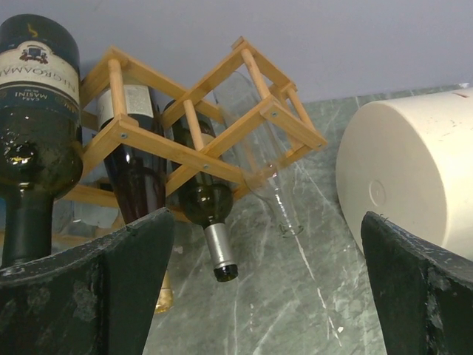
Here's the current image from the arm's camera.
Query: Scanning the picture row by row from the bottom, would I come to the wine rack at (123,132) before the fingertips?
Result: Nope
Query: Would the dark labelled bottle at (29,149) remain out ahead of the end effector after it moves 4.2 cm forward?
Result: Yep
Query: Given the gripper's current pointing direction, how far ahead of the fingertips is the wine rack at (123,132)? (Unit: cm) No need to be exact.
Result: 14
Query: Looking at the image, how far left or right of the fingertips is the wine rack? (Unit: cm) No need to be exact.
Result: left: 14
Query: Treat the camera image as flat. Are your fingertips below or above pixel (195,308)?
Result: Above
